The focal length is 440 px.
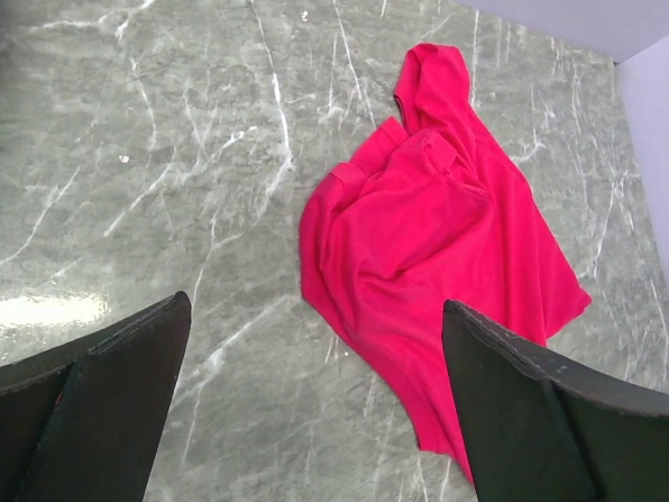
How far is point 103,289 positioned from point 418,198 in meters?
0.298

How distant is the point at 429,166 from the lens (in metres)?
0.455

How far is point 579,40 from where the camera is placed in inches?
28.19

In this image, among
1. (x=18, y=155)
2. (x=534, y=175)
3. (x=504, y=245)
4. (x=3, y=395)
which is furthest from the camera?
(x=534, y=175)

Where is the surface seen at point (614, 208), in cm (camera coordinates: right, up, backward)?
(43.0, 6.5, -67.1)

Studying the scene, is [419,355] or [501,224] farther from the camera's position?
[501,224]

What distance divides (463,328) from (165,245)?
0.290m

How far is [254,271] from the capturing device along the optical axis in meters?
0.387

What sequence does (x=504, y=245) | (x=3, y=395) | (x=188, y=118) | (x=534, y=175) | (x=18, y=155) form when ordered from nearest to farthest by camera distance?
(x=3, y=395) < (x=18, y=155) < (x=188, y=118) < (x=504, y=245) < (x=534, y=175)

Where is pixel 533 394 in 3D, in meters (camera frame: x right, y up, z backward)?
(0.037, -0.027, -0.082)

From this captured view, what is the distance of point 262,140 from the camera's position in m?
0.418

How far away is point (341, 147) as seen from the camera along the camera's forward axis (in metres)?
0.458

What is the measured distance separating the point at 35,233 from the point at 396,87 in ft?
1.274

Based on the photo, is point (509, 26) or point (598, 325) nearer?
point (598, 325)

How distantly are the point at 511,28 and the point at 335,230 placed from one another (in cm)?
47.6

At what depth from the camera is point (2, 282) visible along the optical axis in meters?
0.301

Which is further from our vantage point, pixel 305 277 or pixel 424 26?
pixel 424 26

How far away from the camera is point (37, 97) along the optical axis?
0.336 metres

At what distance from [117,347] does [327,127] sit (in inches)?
15.27

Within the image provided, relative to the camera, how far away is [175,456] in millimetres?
327

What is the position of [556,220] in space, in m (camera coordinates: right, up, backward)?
(0.302, 0.041, -0.597)

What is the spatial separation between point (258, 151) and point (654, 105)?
0.704 metres

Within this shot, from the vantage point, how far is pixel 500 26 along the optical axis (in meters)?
0.633
